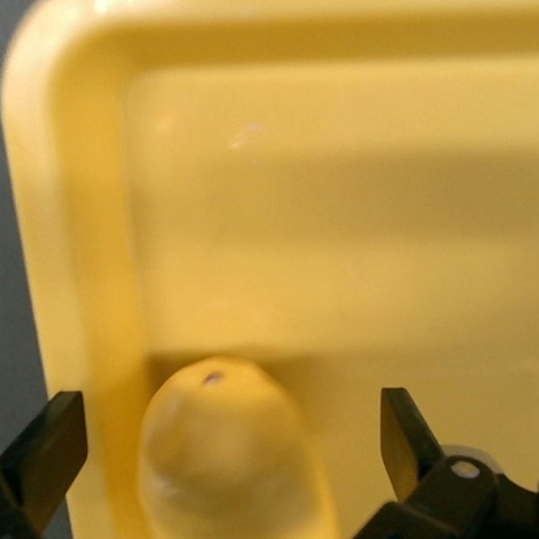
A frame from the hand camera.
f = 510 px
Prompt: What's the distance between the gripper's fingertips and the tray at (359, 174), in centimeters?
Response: 9.1 centimeters

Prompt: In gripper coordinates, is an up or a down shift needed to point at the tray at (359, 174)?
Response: up

